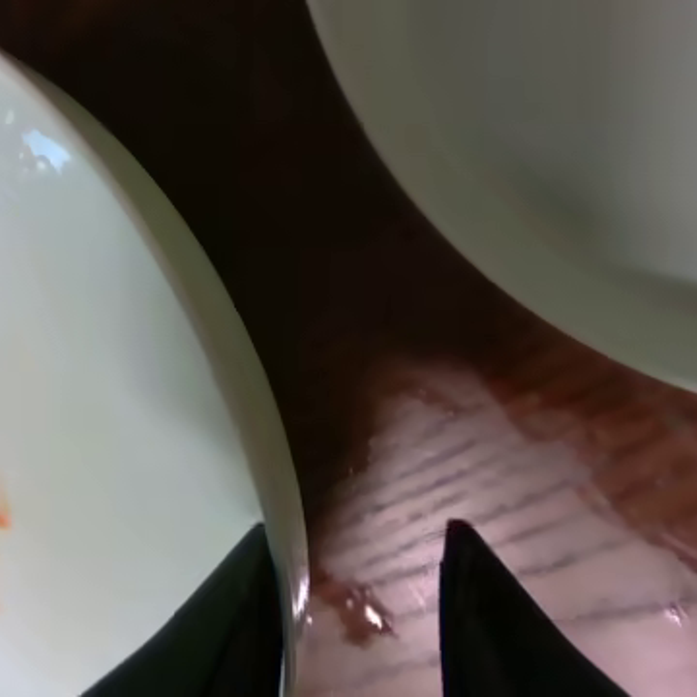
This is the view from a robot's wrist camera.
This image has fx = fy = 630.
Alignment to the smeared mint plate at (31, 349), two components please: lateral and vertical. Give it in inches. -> left: 2.6 inches, up: 0.7 inches
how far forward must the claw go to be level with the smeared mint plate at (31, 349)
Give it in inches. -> 1.7 inches
